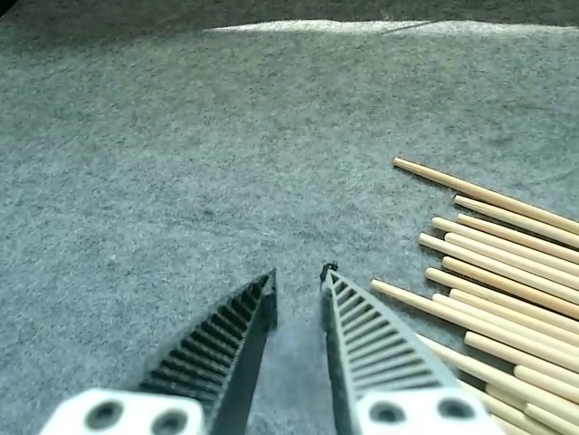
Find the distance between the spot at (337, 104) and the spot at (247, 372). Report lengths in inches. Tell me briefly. Looks like 8.4 inches.
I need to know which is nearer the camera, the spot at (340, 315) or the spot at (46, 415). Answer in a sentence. That's the spot at (340, 315).
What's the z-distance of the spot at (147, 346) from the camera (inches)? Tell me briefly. Approximately 7.8 inches.
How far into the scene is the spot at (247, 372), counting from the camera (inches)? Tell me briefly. Maybe 4.2 inches.
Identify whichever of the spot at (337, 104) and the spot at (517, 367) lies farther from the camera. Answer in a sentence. The spot at (337, 104) is further away.
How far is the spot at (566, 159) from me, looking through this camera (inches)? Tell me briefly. 8.8 inches, roughly.
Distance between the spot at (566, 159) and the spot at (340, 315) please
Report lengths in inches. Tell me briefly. Around 7.3 inches.
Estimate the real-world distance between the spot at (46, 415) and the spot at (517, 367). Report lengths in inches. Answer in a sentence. The distance is about 8.1 inches.
